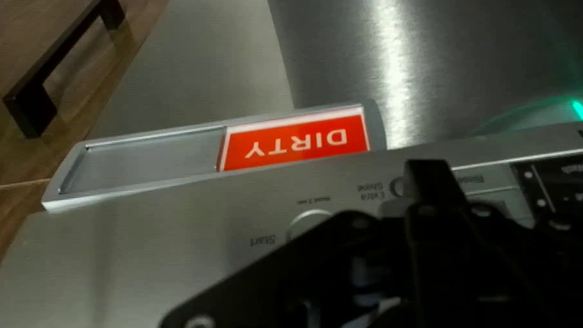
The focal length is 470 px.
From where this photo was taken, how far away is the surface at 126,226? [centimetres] Roughly 22.7 centimetres.
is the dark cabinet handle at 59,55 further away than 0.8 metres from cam No
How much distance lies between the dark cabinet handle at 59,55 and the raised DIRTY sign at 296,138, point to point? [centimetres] That's roughly 24.7 centimetres.
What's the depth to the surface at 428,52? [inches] About 12.6 inches.
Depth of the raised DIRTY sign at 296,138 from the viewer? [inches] 10.1 inches, roughly.
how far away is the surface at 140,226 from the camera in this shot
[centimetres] I'd estimate 22.5 centimetres.
